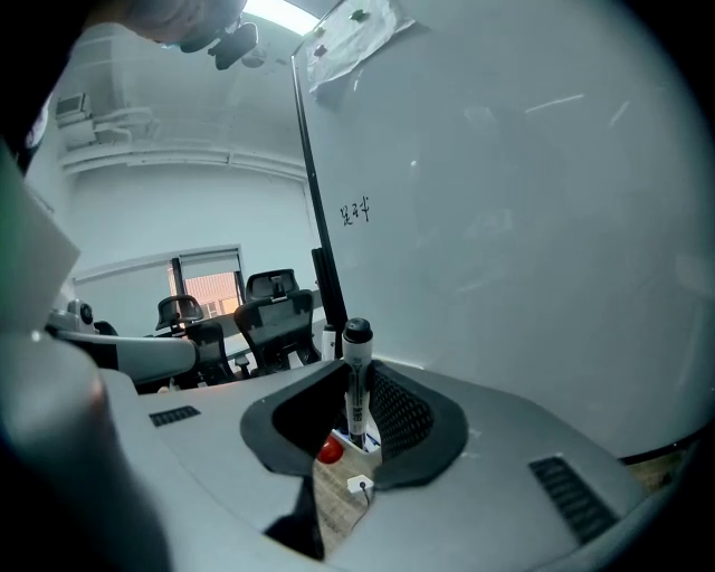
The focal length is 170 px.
Q1. Compared with the spot at column 493, row 206, is the spot at column 280, row 318 farther from the camera? Write 1 for yes and 0 for no.
A1. 1

Q2. Of the two, the spot at column 247, row 184 and the upright whiteboard marker at column 358, row 374, which one is farther back?
A2. Probably the spot at column 247, row 184.

Q3. How far away from the viewer does the spot at column 302, row 162 sit?
A3. 2121 mm.

Q4. Looking at this photo, would you say the spot at column 232, row 151 is nearer to the camera than the spot at column 289, row 280? Write 1 for yes and 0 for no.
A4. 0

